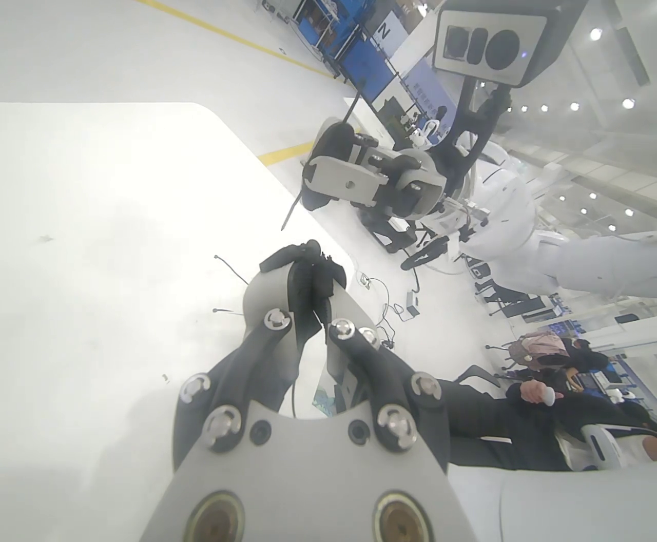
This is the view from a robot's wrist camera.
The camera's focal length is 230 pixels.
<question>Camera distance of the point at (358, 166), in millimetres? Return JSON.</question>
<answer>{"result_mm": 147}</answer>
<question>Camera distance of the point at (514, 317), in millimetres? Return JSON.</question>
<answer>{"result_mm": 4414}</answer>
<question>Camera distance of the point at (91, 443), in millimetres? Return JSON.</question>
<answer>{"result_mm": 217}</answer>
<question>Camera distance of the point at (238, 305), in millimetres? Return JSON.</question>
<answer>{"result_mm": 387}</answer>
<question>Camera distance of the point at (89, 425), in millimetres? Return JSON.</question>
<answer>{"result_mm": 222}</answer>
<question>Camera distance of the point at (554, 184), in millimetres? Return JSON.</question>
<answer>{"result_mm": 4785}</answer>
